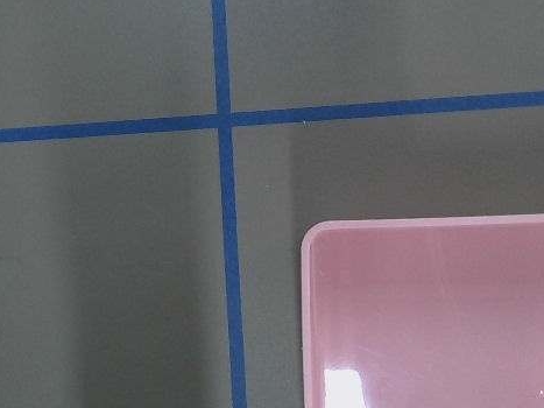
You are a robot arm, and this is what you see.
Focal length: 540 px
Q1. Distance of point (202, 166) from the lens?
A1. 38.3cm

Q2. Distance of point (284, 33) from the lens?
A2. 38.0cm

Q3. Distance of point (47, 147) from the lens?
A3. 38.4cm

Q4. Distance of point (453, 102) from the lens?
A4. 38.0cm

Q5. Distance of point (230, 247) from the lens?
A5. 38.4cm

